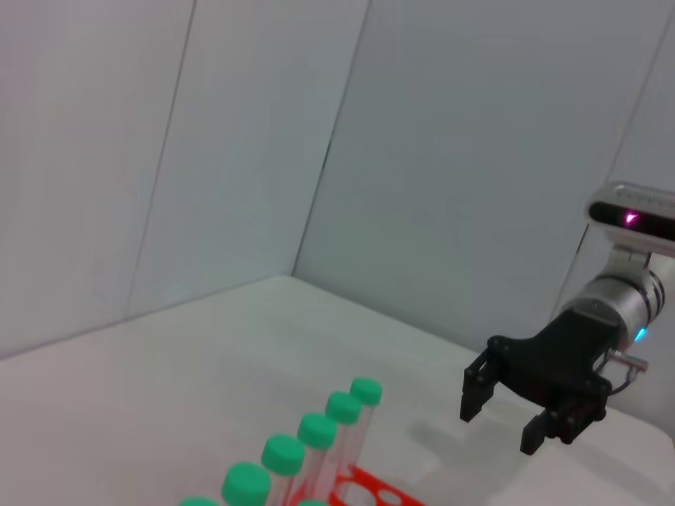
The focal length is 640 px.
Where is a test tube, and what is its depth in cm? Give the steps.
Pixel: (247, 485)
Edge pixels: (224, 484), (271, 484)
Size in the image = 271 - 224 = 47 px
Actual size ≈ 2.1 cm
Depth = focal length × actual size / size in the image = 640 × 2.1 / 47 = 28.6 cm
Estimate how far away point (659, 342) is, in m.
0.841
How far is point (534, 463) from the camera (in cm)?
64.3
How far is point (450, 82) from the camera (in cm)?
90.2
